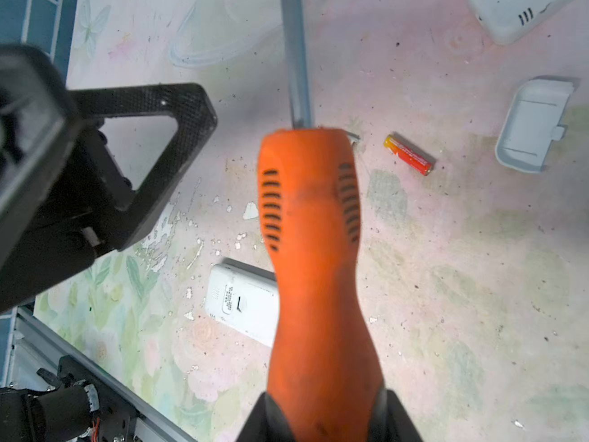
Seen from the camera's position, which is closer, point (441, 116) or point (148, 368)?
point (441, 116)

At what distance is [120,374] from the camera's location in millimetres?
440

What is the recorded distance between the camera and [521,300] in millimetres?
190

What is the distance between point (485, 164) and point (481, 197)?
0.074 ft

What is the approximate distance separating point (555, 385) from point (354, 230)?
0.212 m

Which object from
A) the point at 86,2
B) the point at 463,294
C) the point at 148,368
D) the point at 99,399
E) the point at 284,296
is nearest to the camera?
the point at 284,296

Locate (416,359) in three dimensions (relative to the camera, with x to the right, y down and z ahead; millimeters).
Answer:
(95, 100, 224)

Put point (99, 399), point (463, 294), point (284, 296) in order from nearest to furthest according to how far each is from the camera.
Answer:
1. point (284, 296)
2. point (463, 294)
3. point (99, 399)

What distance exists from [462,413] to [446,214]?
134 mm

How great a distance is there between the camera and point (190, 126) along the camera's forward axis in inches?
4.65

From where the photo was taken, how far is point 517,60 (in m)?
0.205

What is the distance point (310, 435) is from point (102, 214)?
0.127 metres

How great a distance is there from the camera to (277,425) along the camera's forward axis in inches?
2.64

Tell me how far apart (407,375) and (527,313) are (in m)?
0.095

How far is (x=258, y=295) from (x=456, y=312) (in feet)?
0.567

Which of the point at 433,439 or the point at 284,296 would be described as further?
the point at 433,439

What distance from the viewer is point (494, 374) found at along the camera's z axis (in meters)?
0.194

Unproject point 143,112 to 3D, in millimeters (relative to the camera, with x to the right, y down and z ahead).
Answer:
(-55, -37, 121)

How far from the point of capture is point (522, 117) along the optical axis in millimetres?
198

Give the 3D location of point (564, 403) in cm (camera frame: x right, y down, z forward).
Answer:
(17.1, 10.8, 17.2)

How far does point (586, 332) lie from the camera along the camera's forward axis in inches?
6.68

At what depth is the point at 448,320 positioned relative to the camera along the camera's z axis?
0.701 feet

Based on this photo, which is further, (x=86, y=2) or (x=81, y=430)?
(x=86, y=2)
